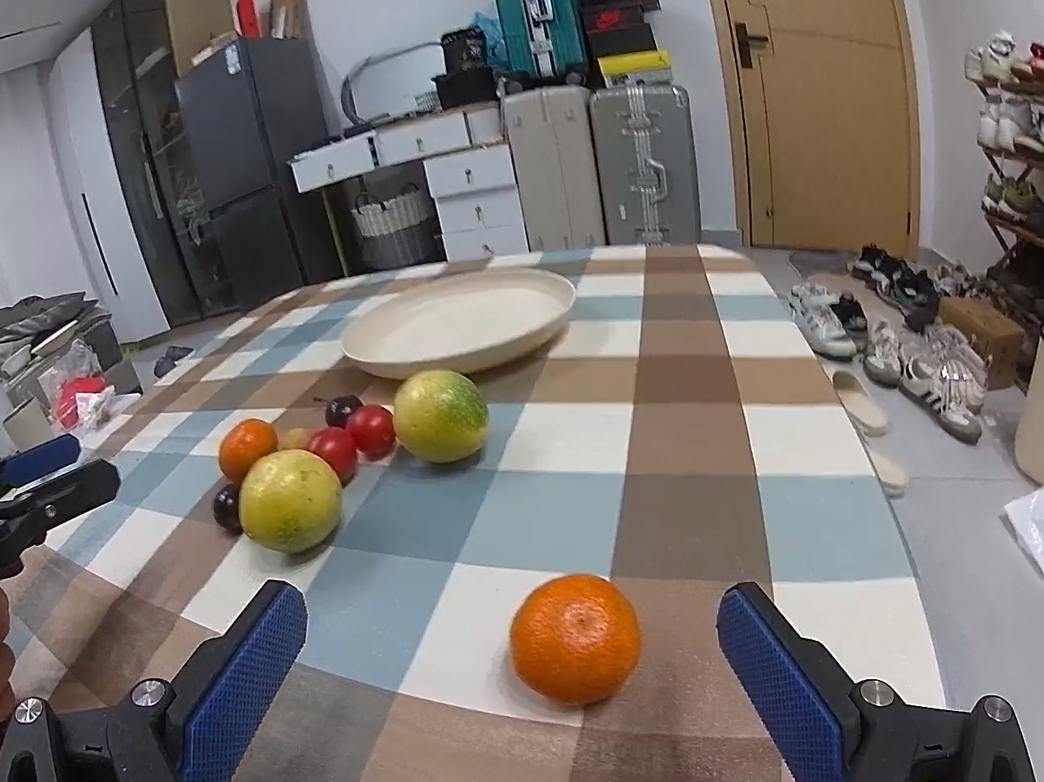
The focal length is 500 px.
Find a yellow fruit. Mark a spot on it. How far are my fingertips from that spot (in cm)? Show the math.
Where the fingertips would meet: at (516, 586), depth ≈ 12.9 cm
Yellow fruit: at (440, 411), depth ≈ 29.3 cm
Ahead = object depth - fingertip depth = 29.3 - 12.9 = 16.4 cm
Right of the fingertips ≈ -4.3 cm
Down from the fingertips ≈ -5.8 cm
Total distance = √(ahead² + right² + down²) = √(16.4² + (-4.3)² + (-5.8)²) = 17.9 cm
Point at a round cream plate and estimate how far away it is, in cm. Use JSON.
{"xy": [463, 323], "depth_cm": 50.4}
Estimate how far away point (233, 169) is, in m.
2.148
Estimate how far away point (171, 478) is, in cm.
38.1
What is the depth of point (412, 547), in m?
0.266
